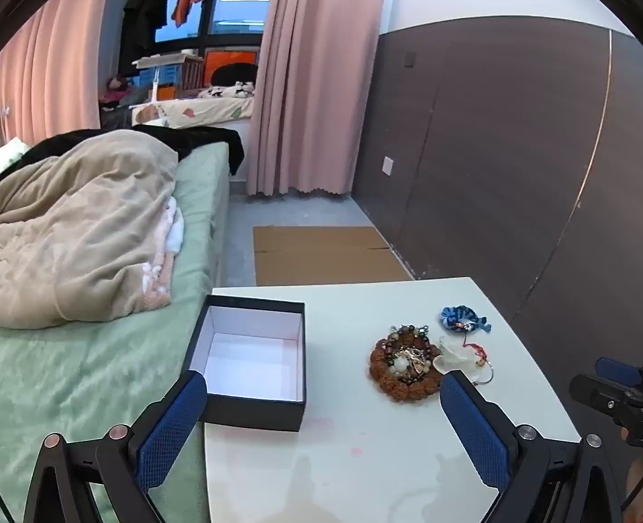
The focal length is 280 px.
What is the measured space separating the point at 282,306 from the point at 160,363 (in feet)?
0.515

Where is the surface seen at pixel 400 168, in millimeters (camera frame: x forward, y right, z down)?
(1323, 395, -476)

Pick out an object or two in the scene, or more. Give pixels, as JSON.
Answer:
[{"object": "bed", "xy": [70, 374]}]

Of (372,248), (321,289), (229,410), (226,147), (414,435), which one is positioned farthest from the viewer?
(372,248)

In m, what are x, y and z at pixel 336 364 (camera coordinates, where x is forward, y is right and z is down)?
(0.299, 0.017, 0.115)

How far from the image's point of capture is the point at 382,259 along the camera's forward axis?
52.77 inches

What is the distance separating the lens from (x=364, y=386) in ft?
0.911

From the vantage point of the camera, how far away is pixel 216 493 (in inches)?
6.28

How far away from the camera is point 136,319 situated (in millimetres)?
304

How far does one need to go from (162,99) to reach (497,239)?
6.719 ft

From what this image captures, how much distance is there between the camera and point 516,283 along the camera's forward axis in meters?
0.693

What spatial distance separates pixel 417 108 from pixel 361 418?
51.68 inches

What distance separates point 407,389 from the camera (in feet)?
0.864

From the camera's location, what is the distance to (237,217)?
4.984ft

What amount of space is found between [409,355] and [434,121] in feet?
3.565

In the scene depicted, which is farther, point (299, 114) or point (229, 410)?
point (299, 114)

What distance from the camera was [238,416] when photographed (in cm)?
20.4

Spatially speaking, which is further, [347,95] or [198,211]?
[347,95]
